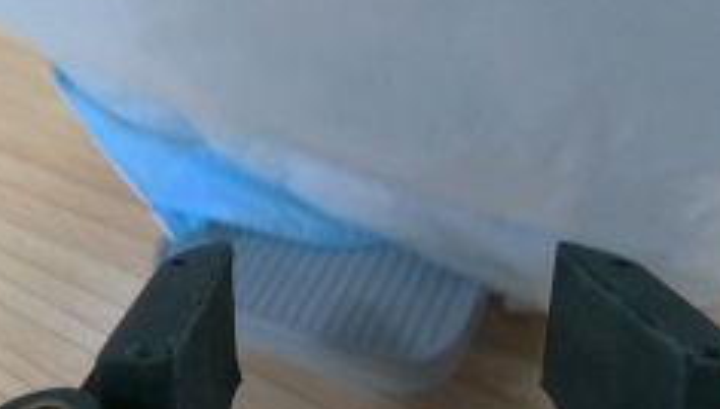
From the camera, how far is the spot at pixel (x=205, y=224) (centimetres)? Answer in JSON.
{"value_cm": 12.7}

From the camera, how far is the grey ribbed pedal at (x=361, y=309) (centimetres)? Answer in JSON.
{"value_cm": 12.2}

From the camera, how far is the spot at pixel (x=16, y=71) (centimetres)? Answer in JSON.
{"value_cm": 25.0}

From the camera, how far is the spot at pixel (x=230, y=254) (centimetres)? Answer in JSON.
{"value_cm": 9.6}

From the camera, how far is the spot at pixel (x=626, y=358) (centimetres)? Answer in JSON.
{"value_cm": 7.8}

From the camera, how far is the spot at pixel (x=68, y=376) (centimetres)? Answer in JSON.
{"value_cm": 15.4}

